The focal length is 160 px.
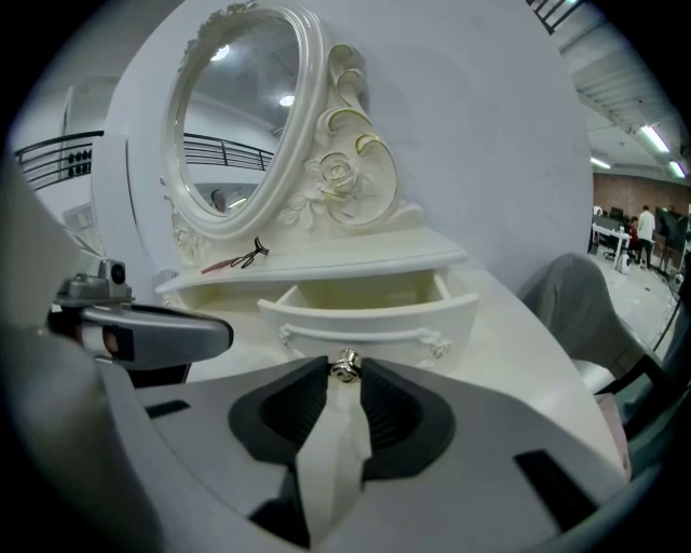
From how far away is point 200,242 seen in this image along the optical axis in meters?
0.353

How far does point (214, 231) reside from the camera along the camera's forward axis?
0.309 meters

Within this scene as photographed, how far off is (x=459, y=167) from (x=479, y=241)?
0.131 metres

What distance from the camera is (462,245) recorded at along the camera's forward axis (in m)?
0.251

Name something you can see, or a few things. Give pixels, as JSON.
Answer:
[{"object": "oval mirror", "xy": [242, 131]}]

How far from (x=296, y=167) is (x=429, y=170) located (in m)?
0.213

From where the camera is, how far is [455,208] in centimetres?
23.2

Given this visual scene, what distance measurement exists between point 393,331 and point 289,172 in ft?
0.874

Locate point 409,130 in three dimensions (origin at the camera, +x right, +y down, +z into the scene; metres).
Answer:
(0.099, -0.234, 0.198)

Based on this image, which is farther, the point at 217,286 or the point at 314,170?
the point at 217,286

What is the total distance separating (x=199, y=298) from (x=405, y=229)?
1.670 feet

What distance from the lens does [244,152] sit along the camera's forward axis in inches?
115.78

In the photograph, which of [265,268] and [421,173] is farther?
[421,173]

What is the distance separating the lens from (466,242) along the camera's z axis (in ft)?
0.810

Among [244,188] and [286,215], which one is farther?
[244,188]

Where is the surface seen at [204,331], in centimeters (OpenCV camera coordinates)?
(-9.0, 3.4, 8.0)

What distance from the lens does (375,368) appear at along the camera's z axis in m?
0.085

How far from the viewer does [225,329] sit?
0.093 m
